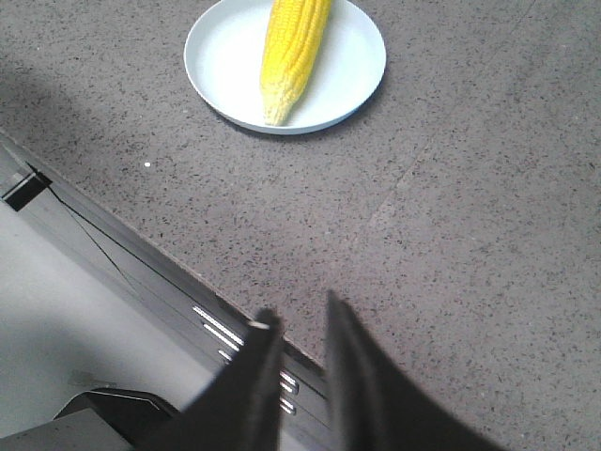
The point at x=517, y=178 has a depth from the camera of 38.7 cm.
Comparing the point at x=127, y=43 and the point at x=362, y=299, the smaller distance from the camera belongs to the point at x=362, y=299.
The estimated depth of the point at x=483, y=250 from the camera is 35.4 cm.
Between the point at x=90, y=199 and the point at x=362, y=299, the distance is 22.7 cm.
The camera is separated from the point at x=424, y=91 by 43.3 cm.
